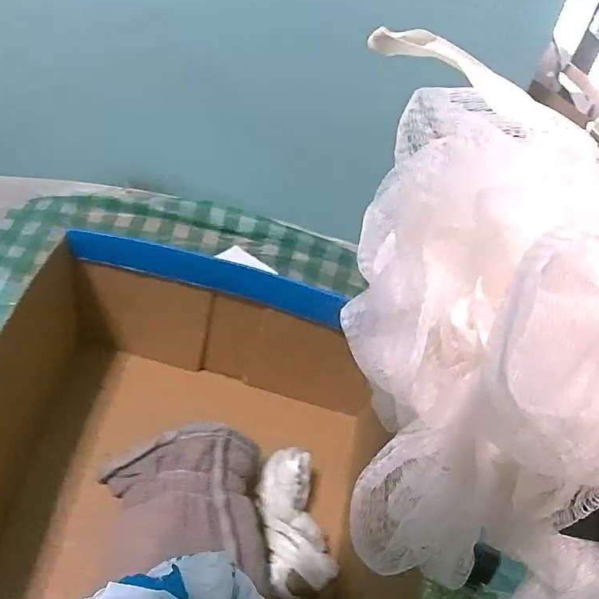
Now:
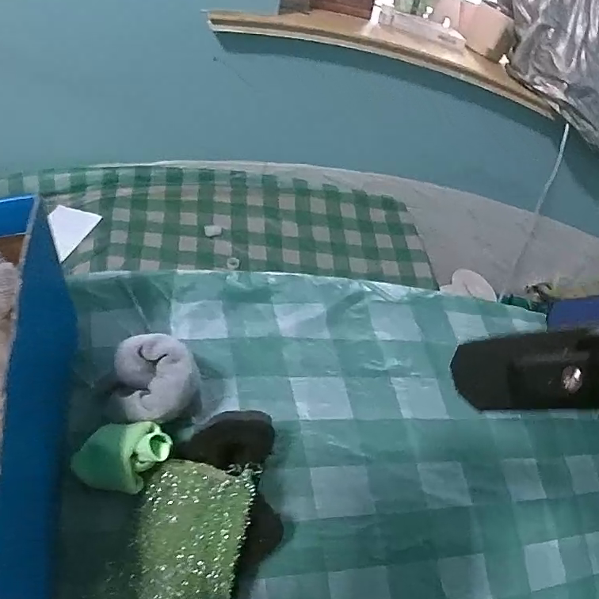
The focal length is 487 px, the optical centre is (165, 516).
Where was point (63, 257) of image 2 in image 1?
hidden
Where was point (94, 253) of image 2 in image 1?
hidden
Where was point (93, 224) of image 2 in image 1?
hidden
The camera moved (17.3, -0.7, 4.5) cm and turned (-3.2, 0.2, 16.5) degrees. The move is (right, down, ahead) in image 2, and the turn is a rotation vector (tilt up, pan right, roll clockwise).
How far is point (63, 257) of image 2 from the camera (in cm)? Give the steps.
In image 1: hidden, so can't triangulate
Depth by eye ≈ 72.7 cm
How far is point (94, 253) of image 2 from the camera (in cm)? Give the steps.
In image 1: hidden, so can't triangulate
Depth by eye ≈ 71.7 cm
